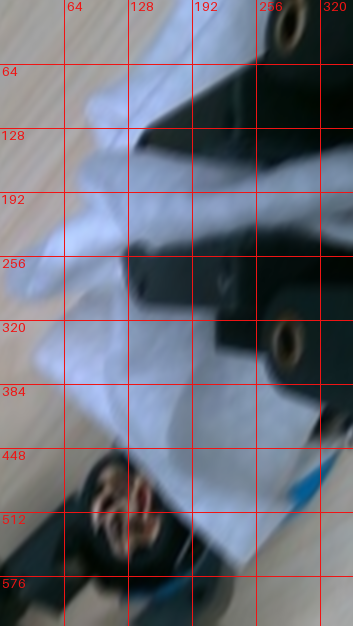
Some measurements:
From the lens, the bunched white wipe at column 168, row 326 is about 10 centimetres away.
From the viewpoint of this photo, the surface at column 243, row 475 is 10 centimetres away.
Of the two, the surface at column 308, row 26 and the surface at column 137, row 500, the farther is the surface at column 137, row 500.
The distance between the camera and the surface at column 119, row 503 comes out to 14 centimetres.
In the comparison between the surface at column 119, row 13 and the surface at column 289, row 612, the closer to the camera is the surface at column 289, row 612.
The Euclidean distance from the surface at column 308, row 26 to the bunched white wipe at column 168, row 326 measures 5 centimetres.
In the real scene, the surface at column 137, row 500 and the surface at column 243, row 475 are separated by 4 centimetres, point to point.
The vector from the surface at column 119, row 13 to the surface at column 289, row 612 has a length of 19 centimetres.
